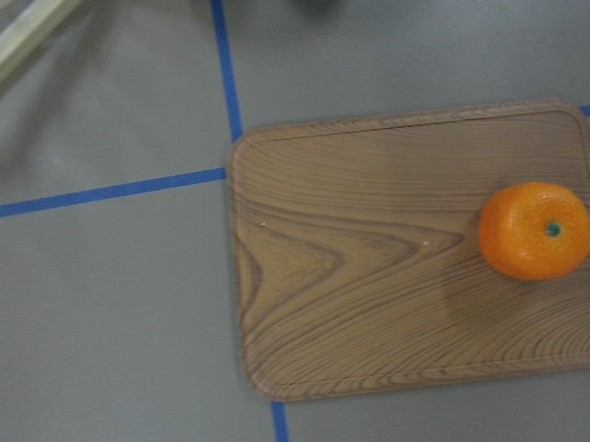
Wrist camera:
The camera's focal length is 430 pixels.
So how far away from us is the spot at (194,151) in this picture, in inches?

14.1 inches

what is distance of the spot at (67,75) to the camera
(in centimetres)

36.8 centimetres

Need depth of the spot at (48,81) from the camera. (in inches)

14.4 inches

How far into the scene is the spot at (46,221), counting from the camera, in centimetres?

34.9 centimetres

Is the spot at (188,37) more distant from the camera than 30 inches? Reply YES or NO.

NO

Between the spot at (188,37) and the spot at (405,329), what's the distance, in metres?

0.306 metres

